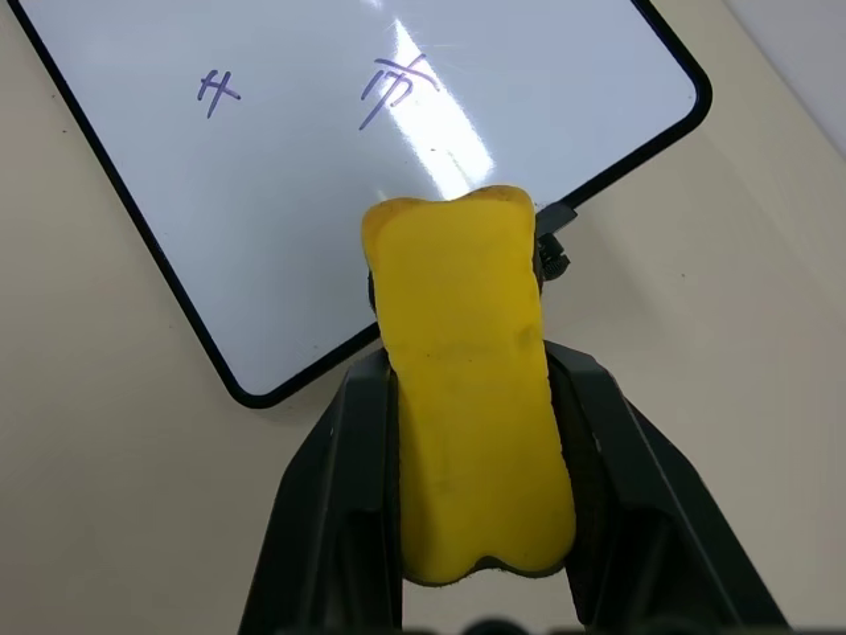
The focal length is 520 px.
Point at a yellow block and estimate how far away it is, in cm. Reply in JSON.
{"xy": [467, 450], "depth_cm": 7.4}
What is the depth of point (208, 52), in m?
0.198
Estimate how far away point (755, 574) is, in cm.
5.7
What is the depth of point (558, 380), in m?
0.081
